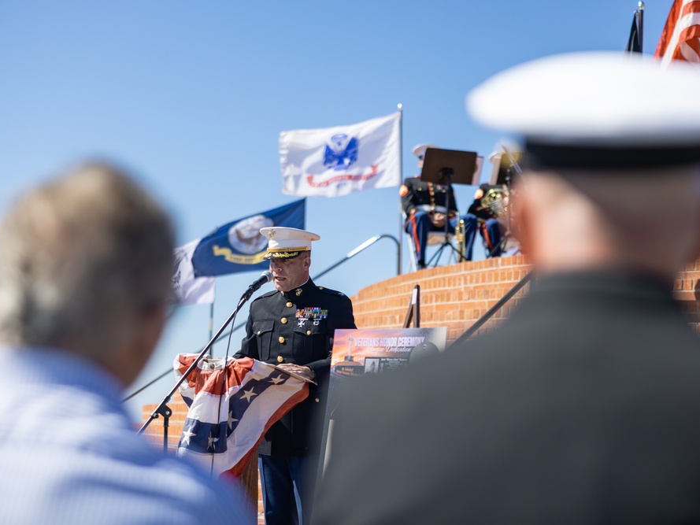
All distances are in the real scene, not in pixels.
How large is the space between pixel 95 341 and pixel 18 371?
0.10 meters

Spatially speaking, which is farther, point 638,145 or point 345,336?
point 345,336

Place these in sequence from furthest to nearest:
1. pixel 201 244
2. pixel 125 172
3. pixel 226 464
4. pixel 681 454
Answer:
pixel 201 244 > pixel 226 464 > pixel 125 172 > pixel 681 454

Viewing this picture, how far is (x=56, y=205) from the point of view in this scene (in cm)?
105

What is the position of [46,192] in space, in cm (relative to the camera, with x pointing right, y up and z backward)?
(-40, 9, -107)

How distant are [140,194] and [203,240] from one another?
1200 cm

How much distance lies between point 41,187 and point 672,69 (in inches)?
34.2

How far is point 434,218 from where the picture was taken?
11.6 m

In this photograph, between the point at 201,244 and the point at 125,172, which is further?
the point at 201,244

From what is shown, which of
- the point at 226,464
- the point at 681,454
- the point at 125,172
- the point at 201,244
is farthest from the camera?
the point at 201,244

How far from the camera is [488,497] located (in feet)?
3.05

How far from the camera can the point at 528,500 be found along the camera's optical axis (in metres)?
0.92

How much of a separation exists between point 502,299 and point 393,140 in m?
8.13

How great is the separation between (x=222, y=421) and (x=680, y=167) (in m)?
3.60

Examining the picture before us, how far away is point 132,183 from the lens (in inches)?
43.0

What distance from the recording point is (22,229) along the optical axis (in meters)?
1.04

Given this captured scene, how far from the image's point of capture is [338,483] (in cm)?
104

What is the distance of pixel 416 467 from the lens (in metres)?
0.98

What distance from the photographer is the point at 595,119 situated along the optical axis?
1028 mm

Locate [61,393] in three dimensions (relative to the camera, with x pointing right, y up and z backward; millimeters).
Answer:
(-359, -163, -1014)

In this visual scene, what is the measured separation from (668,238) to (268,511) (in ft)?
12.6

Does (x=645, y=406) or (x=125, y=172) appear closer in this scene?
(x=645, y=406)

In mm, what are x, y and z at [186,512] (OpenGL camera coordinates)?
(-196, -299, -976)
